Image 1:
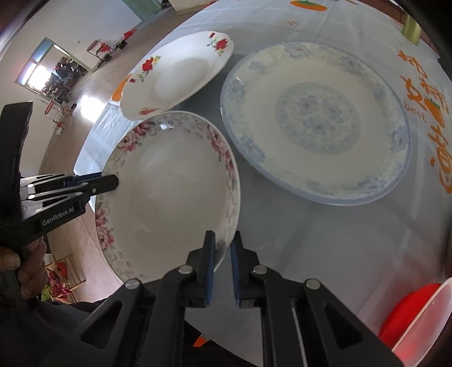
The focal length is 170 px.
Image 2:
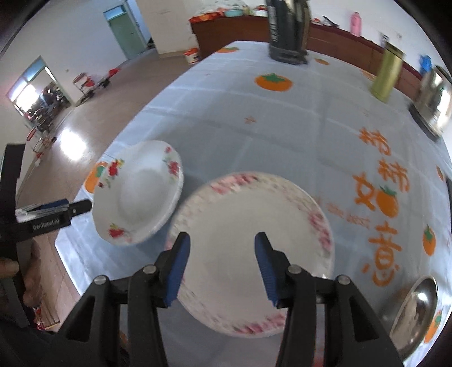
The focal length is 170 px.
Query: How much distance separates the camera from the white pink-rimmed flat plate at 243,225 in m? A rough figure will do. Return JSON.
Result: {"estimate_m": 0.20}
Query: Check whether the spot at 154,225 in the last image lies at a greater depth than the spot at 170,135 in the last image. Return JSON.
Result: {"estimate": false}
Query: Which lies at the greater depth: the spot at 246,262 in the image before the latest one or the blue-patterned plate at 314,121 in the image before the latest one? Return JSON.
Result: {"estimate": "blue-patterned plate at 314,121 in the image before the latest one"}
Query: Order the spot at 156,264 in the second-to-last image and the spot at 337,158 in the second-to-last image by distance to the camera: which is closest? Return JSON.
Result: {"estimate": "spot at 337,158 in the second-to-last image"}
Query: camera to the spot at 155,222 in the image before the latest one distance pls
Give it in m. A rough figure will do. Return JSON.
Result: {"estimate_m": 0.16}
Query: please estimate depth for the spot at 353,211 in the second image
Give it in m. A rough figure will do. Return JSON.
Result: {"estimate_m": 0.18}
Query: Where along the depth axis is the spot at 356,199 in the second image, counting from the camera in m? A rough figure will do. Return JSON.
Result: {"estimate_m": 0.19}
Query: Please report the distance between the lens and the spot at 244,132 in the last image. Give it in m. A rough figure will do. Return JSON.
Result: {"estimate_m": 0.27}
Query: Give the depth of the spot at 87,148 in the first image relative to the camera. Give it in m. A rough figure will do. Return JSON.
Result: {"estimate_m": 0.26}
